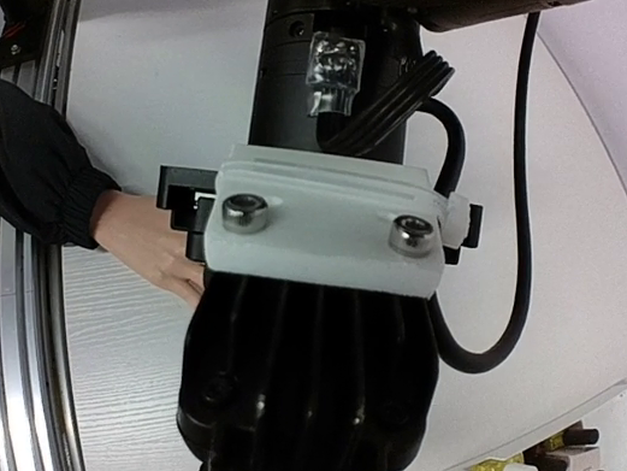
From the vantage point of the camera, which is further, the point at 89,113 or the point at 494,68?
the point at 494,68

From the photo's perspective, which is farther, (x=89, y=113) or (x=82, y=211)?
(x=89, y=113)

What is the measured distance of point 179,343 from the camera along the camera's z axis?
0.332 meters

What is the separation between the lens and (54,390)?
29.6 centimetres

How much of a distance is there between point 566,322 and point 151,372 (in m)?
0.423

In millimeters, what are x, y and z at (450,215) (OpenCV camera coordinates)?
(27, -4, 77)

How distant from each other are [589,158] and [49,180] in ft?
2.098

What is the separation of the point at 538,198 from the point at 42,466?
1.911 ft

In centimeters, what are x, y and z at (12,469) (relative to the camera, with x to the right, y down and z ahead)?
(-25.7, 21.0, 25.4)

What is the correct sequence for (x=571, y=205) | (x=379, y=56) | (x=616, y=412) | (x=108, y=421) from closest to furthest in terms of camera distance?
1. (x=379, y=56)
2. (x=108, y=421)
3. (x=616, y=412)
4. (x=571, y=205)

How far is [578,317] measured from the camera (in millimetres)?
398

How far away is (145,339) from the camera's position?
12.92 inches

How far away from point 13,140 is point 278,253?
373 millimetres

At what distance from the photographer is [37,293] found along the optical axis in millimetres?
319

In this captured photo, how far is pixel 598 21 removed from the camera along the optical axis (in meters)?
0.466

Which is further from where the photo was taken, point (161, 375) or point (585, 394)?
point (585, 394)

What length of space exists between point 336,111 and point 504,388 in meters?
0.355

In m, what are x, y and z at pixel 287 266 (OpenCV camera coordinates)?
(-0.004, 0.004, 0.058)

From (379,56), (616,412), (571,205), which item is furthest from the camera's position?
(571,205)

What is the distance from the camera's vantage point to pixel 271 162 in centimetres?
8.0

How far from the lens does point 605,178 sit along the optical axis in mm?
480

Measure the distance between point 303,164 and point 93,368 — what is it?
0.325 meters

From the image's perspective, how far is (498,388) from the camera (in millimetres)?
359
